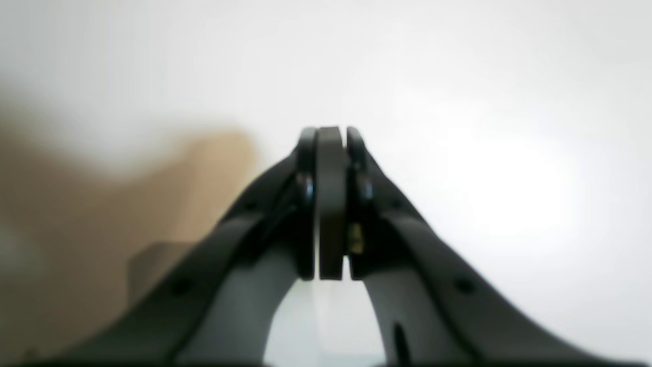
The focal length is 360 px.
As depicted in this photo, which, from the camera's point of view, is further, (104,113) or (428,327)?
(104,113)

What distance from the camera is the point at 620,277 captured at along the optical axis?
0.167m

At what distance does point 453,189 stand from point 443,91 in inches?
1.79

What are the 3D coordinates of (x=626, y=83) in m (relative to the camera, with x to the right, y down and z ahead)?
(0.139, -0.046, 0.161)

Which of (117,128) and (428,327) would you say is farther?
(117,128)

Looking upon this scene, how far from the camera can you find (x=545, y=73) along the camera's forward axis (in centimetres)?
16.1

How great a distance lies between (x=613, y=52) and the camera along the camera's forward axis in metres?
0.161

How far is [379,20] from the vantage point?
16.0 centimetres

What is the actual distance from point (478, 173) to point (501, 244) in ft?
0.116

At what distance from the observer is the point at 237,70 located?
0.534 feet

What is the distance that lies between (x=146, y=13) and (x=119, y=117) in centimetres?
4.9

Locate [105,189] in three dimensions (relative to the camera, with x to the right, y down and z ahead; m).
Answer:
(-0.102, 0.002, 0.167)

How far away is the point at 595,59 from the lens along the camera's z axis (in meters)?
0.161

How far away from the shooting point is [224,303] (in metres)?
0.065

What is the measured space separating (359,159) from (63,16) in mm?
161

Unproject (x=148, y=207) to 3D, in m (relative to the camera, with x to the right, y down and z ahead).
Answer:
(-0.083, 0.011, 0.167)

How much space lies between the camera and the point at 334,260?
10.2 cm

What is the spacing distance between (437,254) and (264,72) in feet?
0.403

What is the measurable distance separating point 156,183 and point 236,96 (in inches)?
2.17

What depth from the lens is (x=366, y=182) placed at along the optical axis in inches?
3.76

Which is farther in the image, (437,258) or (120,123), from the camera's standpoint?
(120,123)
